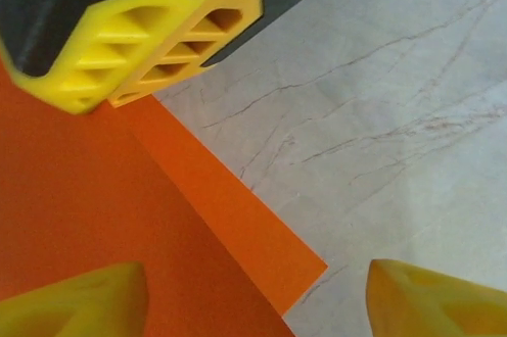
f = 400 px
Which way, and how far, should the hand shift sideways to be centered on the thin bright orange paper sheet seen at (48, 195)? (in mm) Number only. Positive means right.
-67

Please tell me the depth of the thin bright orange paper sheet seen at (48, 195) as seen from the camera. (in mm) Number only.
129

